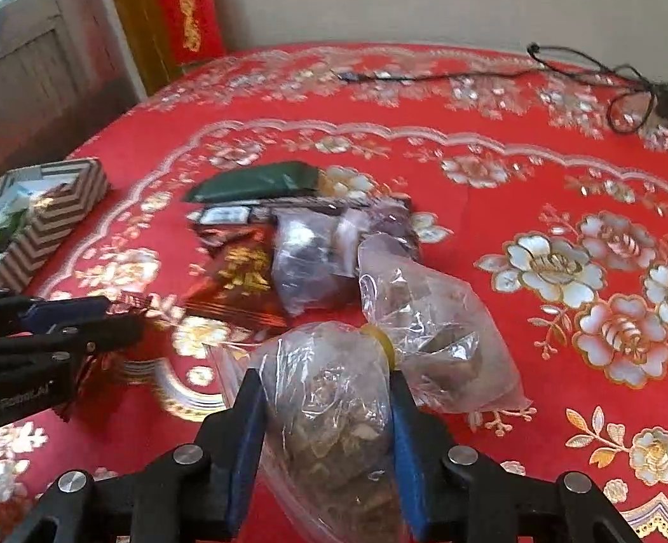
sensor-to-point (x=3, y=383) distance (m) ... 0.093
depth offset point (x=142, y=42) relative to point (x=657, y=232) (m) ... 0.440
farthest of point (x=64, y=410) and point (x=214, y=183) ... point (x=214, y=183)
